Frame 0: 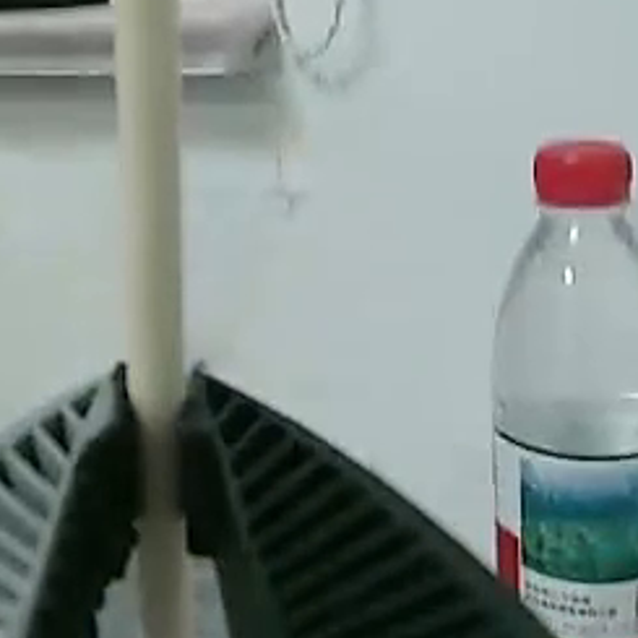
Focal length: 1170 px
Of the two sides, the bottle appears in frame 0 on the right.
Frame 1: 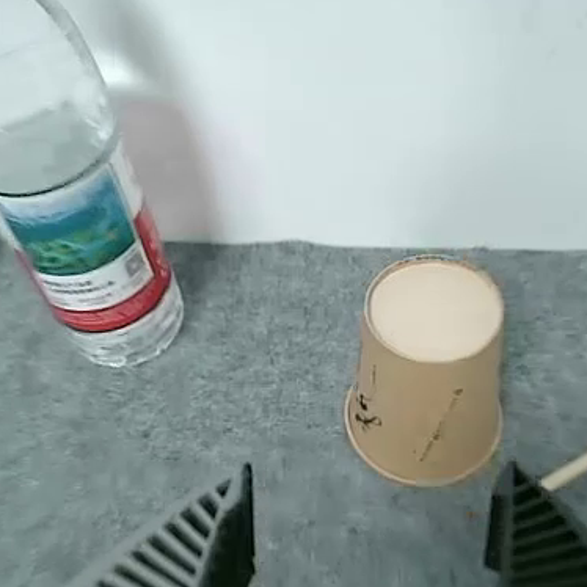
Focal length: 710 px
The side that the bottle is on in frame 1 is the left.
